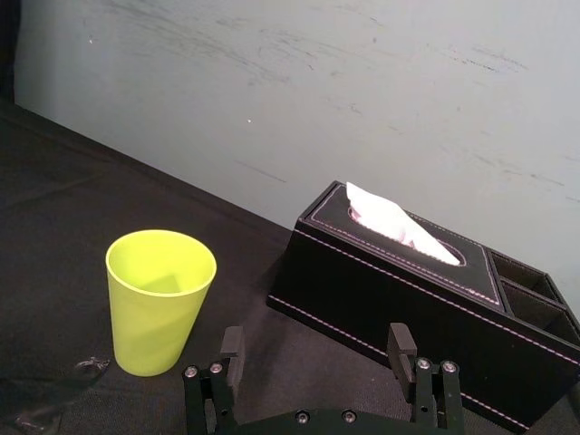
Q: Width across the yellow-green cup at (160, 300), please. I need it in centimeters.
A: The breadth of the yellow-green cup at (160, 300) is about 5.5 cm.
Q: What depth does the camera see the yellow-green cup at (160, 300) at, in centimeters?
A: From the lens, the yellow-green cup at (160, 300) is about 19.1 cm away.
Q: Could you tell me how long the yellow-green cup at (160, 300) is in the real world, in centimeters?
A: The object referred to as the yellow-green cup at (160, 300) is roughly 9.5 cm long.
